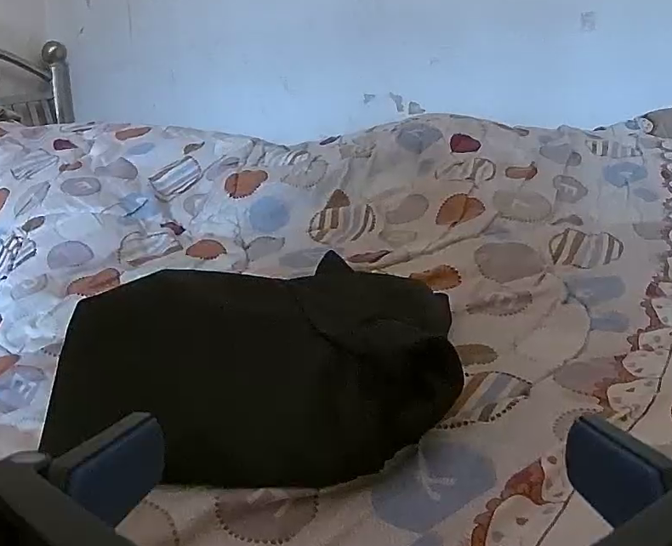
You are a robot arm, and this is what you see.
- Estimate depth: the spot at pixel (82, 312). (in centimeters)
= 41.4
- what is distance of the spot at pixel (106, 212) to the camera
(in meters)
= 0.795
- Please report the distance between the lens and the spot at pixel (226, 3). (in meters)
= 1.728
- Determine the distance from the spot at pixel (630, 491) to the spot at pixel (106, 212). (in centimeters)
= 79.3
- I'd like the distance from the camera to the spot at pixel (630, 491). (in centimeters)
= 9.5
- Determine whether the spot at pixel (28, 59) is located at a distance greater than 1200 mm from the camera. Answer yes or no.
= Yes
